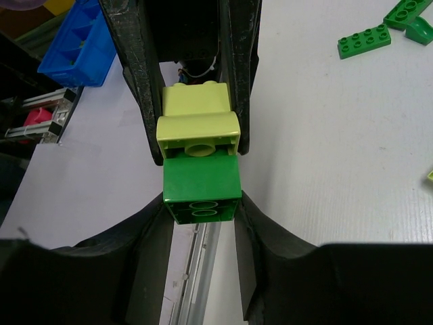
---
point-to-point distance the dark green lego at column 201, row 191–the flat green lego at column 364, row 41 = 393 millimetres
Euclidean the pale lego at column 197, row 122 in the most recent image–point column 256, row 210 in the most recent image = 44 millimetres
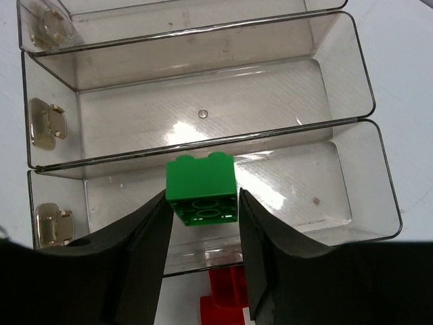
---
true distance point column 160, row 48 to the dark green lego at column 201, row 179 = 119 millimetres
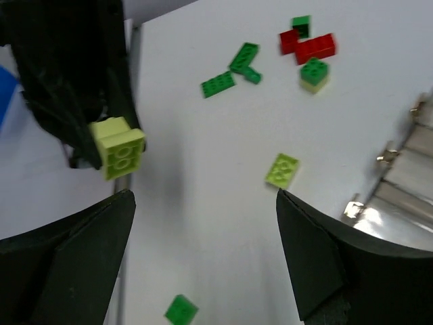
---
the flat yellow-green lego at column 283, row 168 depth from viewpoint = 375 millimetres
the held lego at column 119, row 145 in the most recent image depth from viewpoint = 197 millimetres
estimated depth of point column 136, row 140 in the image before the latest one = 231 millimetres
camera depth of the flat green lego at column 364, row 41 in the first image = 377 millimetres
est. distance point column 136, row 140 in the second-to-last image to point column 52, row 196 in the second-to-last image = 80 millimetres
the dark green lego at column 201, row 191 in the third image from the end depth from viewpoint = 111 millimetres
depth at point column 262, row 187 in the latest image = 398 millimetres
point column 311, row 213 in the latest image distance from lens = 107 millimetres
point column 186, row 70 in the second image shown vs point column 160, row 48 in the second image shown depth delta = 38 millimetres
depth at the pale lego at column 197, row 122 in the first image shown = 108 millimetres
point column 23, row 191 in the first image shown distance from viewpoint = 712 millimetres
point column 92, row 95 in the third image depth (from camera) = 250 millimetres
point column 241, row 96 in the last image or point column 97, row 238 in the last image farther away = point column 241, row 96 in the last image
